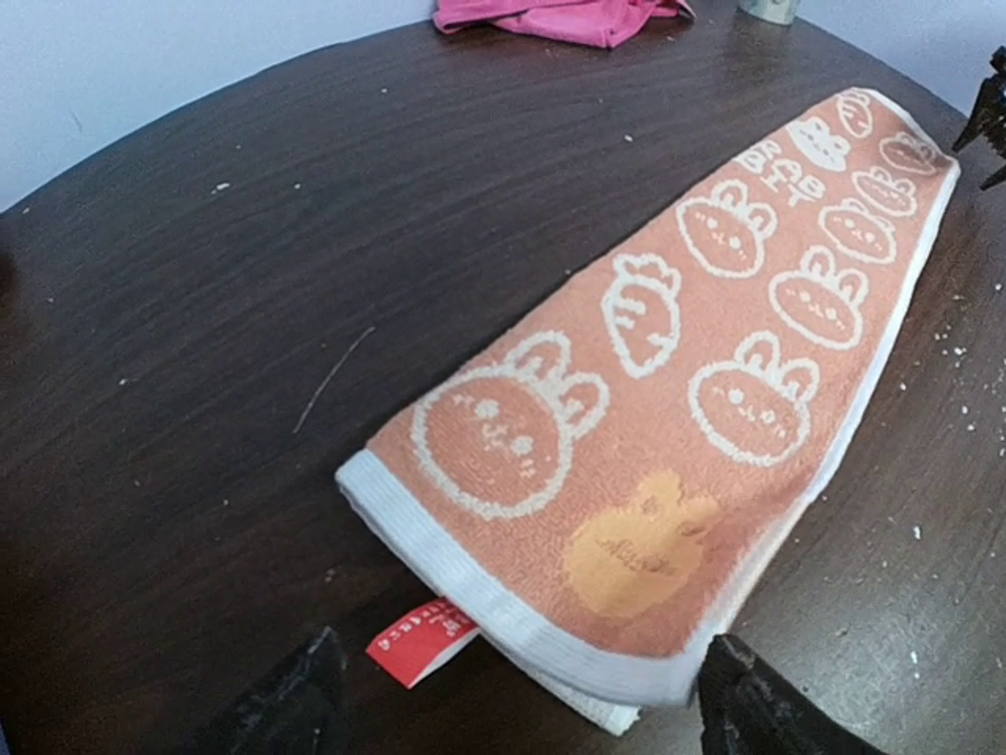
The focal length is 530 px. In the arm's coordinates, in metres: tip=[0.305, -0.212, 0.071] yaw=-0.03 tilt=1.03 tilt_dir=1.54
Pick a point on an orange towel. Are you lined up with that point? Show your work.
Orange towel: at (599, 486)
Spot straight below the gripper: (519, 684)
Offset right in the image: about 0.025 m
Offset up in the image: about 0.062 m
Image right, in the arm's axes = (cos(yaw), sin(yaw)) = (cos(-0.03), sin(-0.03)) = (1.000, -0.030)
Image up, in the arm's axes = (-sin(yaw), cos(yaw)) = (0.030, 1.000)
Move = offset right * image right + offset up * image up = 0.025 * (1.000, -0.030) + 0.062 * (0.030, 1.000) = (0.027, 0.061) m
Goal = tip + move = (0.305, -0.212) + (0.027, 0.061) = (0.332, -0.151) m
Length of the move = sqrt(0.027^2 + 0.061^2) = 0.067 m
Lined up (within 0.02 m)? 0.067 >= 0.02, so no
